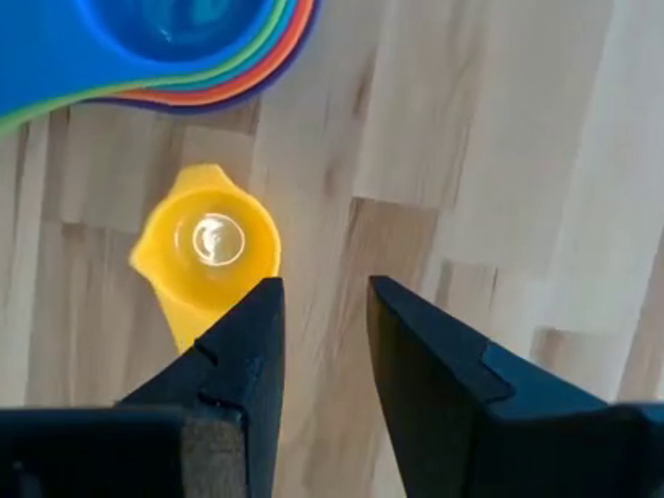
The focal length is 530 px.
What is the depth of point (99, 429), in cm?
3.4
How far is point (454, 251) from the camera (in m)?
0.227
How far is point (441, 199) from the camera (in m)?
0.224
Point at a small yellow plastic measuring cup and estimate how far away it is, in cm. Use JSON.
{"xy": [209, 248], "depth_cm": 22.0}
